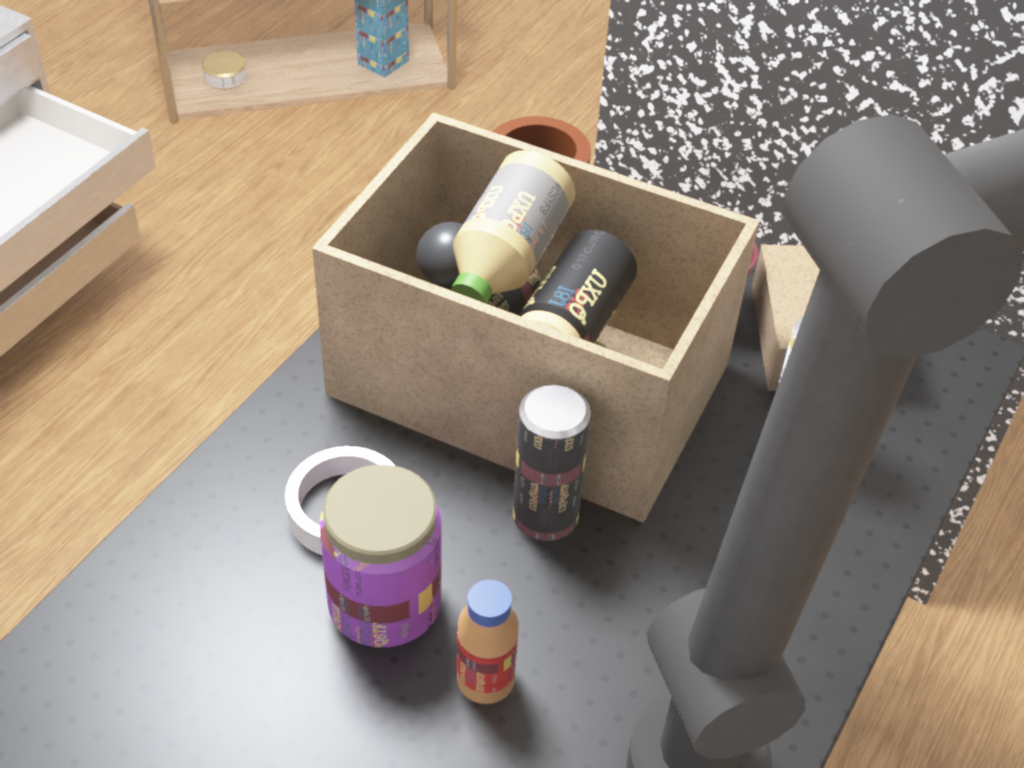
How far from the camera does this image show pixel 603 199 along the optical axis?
1171 mm

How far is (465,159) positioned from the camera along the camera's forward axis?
121.2 centimetres

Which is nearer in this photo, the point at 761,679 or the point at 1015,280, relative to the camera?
the point at 1015,280

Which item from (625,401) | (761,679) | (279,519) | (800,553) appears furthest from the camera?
(279,519)

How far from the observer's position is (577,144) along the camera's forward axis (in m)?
1.379

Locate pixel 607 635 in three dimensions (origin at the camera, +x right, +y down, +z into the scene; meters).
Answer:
(0.072, 0.191, 1.049)

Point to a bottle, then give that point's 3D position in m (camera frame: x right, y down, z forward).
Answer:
[511, 225], at (0.000, -0.125, 1.087)

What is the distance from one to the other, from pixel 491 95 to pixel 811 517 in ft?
6.900

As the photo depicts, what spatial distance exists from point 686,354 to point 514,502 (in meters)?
0.187

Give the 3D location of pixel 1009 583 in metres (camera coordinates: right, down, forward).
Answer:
(0.709, 0.284, 1.969)

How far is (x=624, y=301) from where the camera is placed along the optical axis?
1.240 m

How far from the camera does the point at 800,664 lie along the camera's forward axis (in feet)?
3.406

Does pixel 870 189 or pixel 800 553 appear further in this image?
pixel 800 553

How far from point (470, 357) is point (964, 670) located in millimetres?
1096

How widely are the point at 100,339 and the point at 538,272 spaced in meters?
1.181

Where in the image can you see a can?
(550, 461)

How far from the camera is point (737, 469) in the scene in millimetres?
1164

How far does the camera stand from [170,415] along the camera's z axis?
83.54 inches

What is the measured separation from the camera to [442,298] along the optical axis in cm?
104.9
